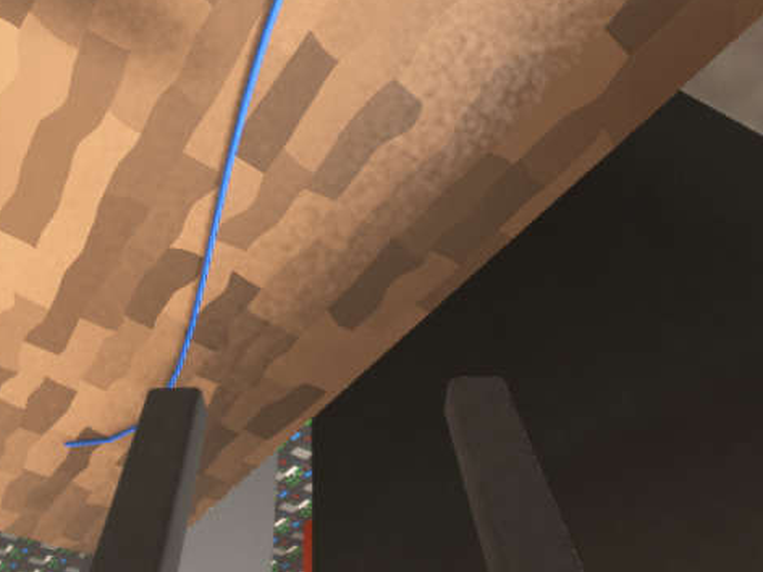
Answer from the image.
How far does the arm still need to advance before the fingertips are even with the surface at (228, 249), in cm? 10.5 cm
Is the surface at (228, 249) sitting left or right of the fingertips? left
